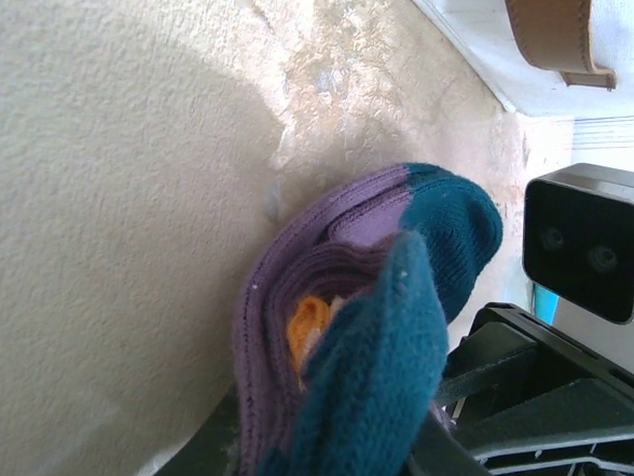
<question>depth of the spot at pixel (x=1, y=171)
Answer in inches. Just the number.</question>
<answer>2</answer>
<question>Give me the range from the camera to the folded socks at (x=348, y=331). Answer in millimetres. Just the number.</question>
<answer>73</answer>
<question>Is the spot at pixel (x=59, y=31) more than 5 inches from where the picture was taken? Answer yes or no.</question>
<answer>no</answer>
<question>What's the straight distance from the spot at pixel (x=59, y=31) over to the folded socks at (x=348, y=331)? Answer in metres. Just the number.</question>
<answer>0.07</answer>
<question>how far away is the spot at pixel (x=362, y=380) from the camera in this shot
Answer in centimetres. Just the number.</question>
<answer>6</answer>
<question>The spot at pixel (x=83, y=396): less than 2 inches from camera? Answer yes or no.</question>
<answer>no</answer>
